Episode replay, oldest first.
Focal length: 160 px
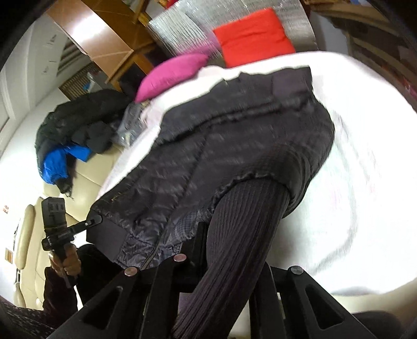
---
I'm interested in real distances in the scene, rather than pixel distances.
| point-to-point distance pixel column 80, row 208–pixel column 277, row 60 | 48.6 in |
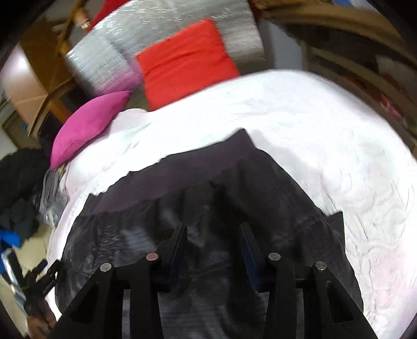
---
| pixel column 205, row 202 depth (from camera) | 6.4 in |
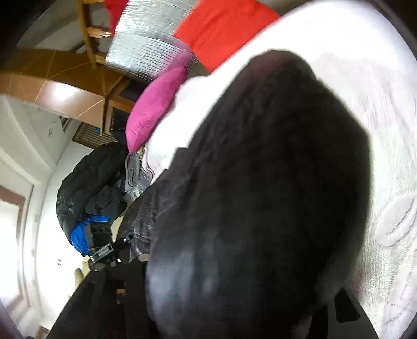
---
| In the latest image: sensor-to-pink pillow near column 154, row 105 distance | 20.1 in |
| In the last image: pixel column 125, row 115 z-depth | 34.4 in |
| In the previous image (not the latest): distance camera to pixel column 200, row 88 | 19.9 in |
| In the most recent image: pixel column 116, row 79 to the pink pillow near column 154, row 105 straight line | 25.7 in |
